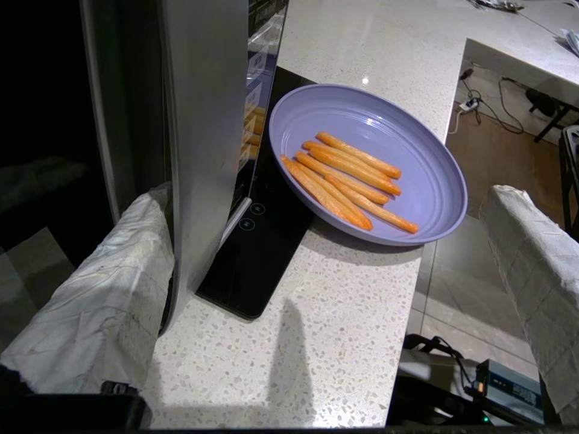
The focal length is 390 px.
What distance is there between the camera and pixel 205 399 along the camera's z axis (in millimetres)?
216

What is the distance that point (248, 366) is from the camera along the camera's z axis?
0.235 metres

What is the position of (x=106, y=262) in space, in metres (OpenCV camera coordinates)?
(-0.041, 0.010, 0.089)

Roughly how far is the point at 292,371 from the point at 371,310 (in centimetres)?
7.6

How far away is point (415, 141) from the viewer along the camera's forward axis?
0.414 meters

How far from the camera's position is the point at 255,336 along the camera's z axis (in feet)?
0.811

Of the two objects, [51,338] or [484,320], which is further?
[484,320]

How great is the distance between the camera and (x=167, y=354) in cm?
22.7

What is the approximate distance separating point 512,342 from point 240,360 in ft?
4.423

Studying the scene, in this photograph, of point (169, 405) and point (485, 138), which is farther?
point (485, 138)

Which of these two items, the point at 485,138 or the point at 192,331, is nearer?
the point at 192,331

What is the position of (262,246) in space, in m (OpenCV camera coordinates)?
(-0.020, 0.022, 0.287)

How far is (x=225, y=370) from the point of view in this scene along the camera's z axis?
23.0cm

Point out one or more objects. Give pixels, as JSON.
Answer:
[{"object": "silver door handle", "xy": [99, 105]}]

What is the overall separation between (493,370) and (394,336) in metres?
0.801

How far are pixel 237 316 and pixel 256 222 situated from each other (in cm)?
7.6

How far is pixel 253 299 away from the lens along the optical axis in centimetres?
25.9

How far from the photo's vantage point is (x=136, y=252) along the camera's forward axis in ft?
0.301
